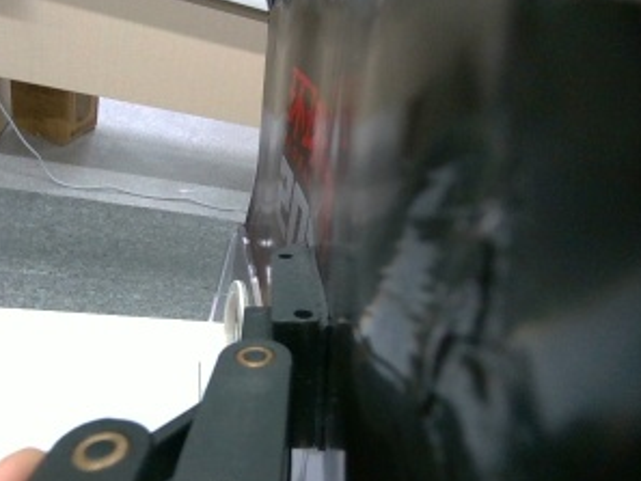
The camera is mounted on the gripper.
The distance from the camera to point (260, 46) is 1.33 m.
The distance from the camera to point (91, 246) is 1.28 m.
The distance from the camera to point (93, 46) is 1.22 m.
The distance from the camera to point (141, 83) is 1.32 m.
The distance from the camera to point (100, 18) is 1.19 m.
